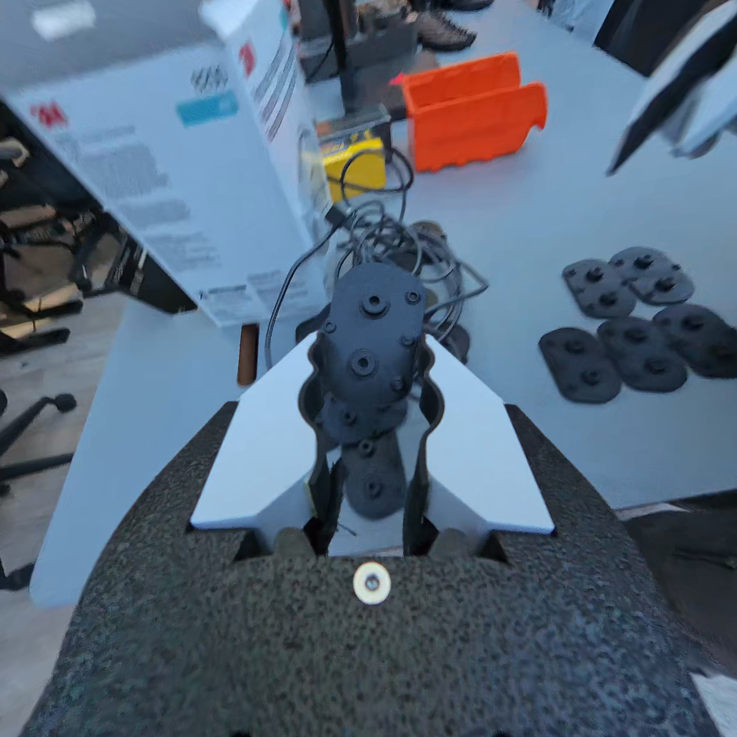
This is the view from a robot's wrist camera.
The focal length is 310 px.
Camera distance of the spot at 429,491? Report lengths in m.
0.071 meters

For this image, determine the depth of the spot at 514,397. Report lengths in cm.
25.2 centimeters

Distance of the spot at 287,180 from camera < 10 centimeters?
Nope

